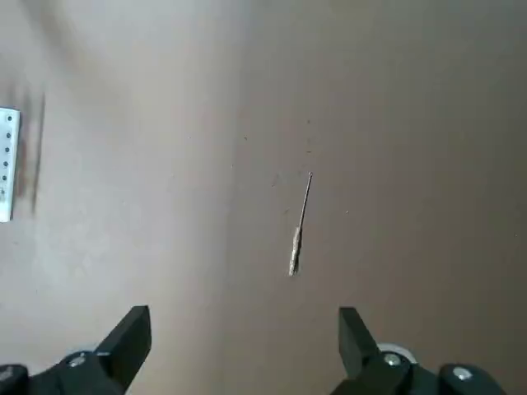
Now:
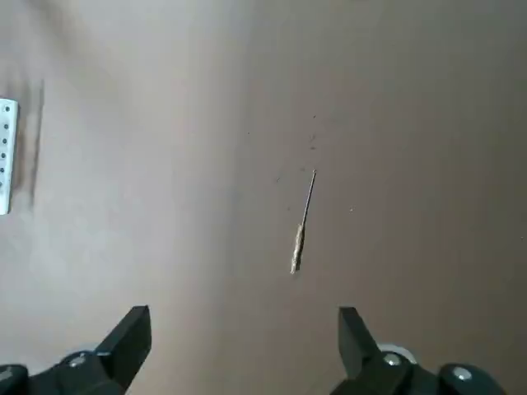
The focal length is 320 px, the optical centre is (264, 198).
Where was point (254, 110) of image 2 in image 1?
[251, 115]
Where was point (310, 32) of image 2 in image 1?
[304, 38]
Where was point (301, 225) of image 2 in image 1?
[299, 227]
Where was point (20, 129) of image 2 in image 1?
[22, 137]
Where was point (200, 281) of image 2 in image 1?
[199, 285]
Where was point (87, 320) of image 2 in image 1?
[88, 325]
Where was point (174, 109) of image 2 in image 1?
[172, 115]
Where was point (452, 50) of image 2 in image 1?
[443, 53]
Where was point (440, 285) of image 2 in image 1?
[437, 284]
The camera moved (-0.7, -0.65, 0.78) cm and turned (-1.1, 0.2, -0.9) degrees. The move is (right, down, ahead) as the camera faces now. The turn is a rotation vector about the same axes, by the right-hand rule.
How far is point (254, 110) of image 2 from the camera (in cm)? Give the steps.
Match in image 1: (251, 115)
Lens distortion: small
With the camera's turn undone = (251, 115) rotated by (1.1, -0.2, 0.9) degrees = (251, 108)
Shift in x = 251 − 254 = -3 px, too small to triangulate
Depth by eye ≈ 58.0 cm
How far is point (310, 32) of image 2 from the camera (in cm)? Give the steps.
Match in image 1: (304, 38)
Lens distortion: small
With the camera's turn undone = (304, 38) rotated by (1.1, -0.2, 0.9) degrees = (306, 31)
Shift in x = 306 − 310 = -4 px, too small to triangulate
Depth by eye ≈ 56.5 cm
